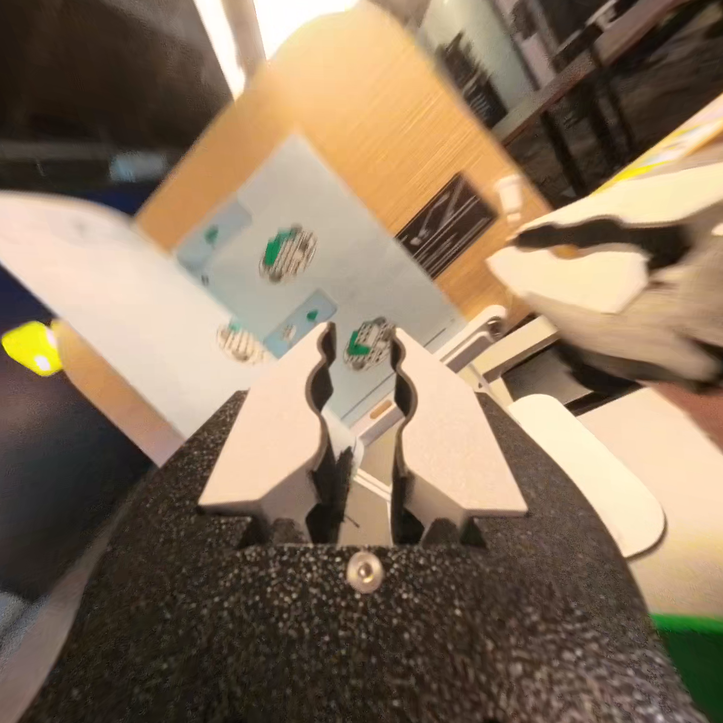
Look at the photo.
how much behind the point at (x=326, y=93) is the point at (x=26, y=190)
Round it. Spell it out.
=> Eighty-eight centimetres
What's the range from the camera to the instruction booklet seen at (x=344, y=250)? Round it. Spell it out.
=> Twenty centimetres
Which is further into the scene, the point at (x=328, y=18) or the point at (x=564, y=189)?
=> The point at (x=564, y=189)
